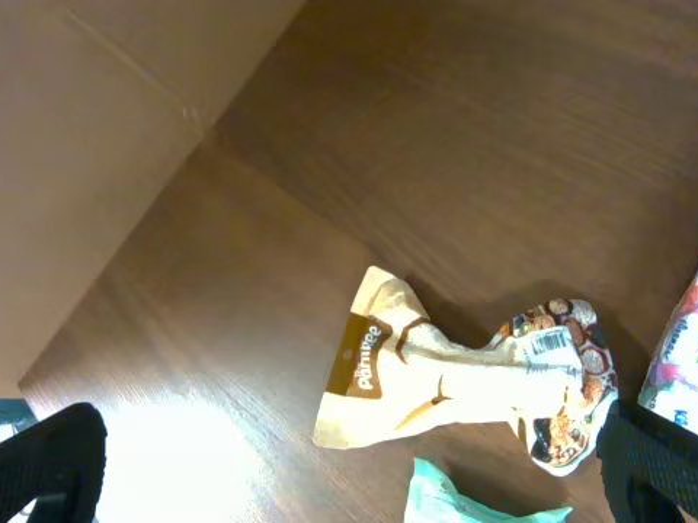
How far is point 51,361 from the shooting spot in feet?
1.897

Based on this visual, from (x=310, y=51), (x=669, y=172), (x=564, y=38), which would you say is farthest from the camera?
(x=310, y=51)

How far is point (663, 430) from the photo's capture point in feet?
0.227

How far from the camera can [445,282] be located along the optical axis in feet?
1.352

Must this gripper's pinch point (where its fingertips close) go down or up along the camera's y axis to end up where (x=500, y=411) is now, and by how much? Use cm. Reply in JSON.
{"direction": "down", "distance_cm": 7.8}

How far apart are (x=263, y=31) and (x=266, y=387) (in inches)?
16.29

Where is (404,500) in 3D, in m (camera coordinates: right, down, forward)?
(0.045, 0.191, 0.373)

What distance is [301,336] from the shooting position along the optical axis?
17.81 inches

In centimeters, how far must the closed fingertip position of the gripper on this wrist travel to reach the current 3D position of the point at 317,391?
34.6

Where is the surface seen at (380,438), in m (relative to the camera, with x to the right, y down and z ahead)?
(0.025, 0.141, 0.375)

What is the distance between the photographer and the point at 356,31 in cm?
54.3

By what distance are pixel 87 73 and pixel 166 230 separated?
0.595 ft

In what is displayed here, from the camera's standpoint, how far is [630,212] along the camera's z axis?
14.50 inches

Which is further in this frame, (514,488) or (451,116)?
(451,116)

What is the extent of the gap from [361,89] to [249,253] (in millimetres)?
215

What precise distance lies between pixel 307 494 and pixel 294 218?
0.262 m

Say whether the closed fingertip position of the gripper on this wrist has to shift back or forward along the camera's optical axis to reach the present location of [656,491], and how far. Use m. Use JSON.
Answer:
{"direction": "back", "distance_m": 0.032}

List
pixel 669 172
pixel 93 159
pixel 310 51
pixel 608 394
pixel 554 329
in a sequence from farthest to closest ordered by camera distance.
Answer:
pixel 310 51 > pixel 93 159 > pixel 669 172 > pixel 554 329 > pixel 608 394

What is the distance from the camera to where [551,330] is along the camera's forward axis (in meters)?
0.333

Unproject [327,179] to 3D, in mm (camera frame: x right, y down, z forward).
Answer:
(-21, -85, 494)

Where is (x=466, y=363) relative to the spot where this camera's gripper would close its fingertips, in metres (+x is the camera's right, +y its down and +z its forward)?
(0.083, 0.041, 0.248)

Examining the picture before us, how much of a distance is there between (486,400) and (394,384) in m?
0.069

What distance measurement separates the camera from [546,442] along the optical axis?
32.5cm

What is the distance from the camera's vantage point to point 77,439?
0.077 m

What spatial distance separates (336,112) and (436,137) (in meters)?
0.122

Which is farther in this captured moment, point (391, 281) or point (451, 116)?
point (451, 116)

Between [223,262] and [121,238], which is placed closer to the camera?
[223,262]
